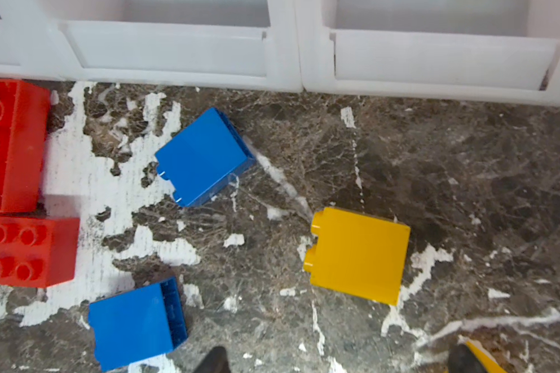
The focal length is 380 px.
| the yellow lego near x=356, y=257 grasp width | 1.5in. |
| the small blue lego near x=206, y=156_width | 1.6in. |
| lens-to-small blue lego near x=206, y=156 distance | 7.5in. |
